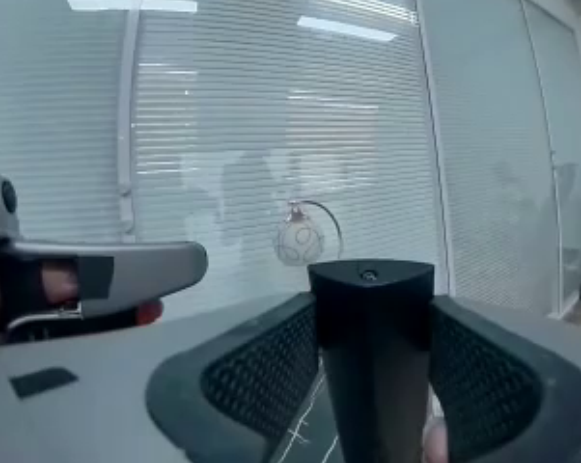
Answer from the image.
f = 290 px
What's the depth to point <471, 288>?

Approximately 1158 millimetres

Could you estimate how far point <390, 8> is from the camera?

Approximately 923 millimetres

Which object lies further away from the lens, point <168, 265> or point <197, 201>?

Point <197, 201>

